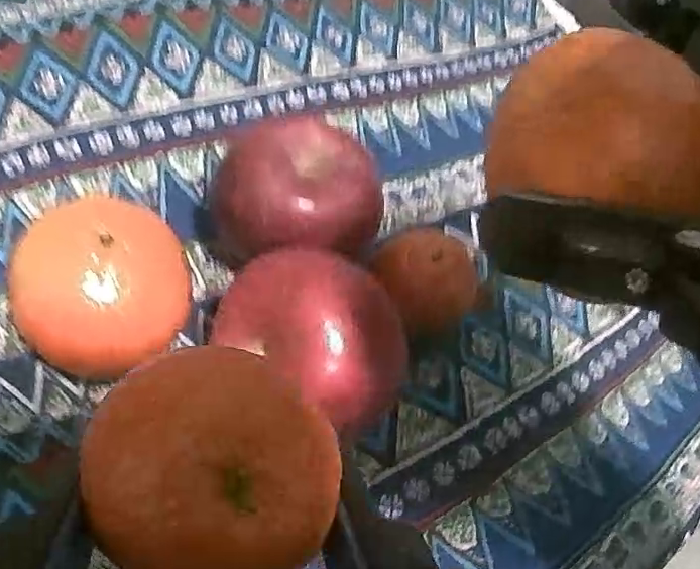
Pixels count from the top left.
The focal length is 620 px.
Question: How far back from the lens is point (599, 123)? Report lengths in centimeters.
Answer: approximately 12.1 cm

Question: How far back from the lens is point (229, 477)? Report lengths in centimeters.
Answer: approximately 8.8 cm

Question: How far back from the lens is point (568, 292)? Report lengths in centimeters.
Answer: approximately 12.3 cm

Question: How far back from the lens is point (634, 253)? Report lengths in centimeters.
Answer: approximately 10.6 cm

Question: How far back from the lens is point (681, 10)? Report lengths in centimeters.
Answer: approximately 92.4 cm

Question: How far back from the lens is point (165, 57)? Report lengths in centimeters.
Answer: approximately 30.4 cm

